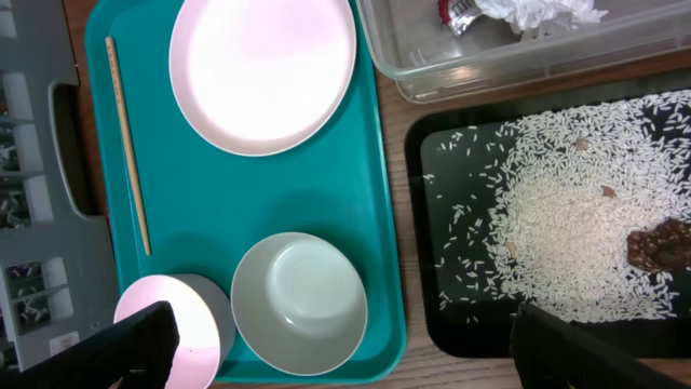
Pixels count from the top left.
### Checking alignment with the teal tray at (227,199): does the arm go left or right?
Easy: left.

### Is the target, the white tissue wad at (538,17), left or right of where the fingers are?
It's right for the white tissue wad at (538,17).

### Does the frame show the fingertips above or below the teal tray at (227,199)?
The fingertips appear below the teal tray at (227,199) in the frame.

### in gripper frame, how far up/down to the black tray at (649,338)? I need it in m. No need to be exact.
Shift 0.14 m down.

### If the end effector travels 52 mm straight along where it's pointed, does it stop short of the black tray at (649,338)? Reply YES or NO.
YES

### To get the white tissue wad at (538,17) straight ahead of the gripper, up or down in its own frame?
Move up.

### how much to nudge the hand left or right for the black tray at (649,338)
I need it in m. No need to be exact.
Around 0.23 m to the right.

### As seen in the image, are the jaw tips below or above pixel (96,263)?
The jaw tips appear below pixel (96,263) in the image.

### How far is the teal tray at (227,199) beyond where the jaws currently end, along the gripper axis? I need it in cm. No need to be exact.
Estimated 25 cm.

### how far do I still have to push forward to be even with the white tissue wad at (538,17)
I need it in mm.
178 mm along the approach axis.

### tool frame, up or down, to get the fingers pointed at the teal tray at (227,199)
Move the gripper down.

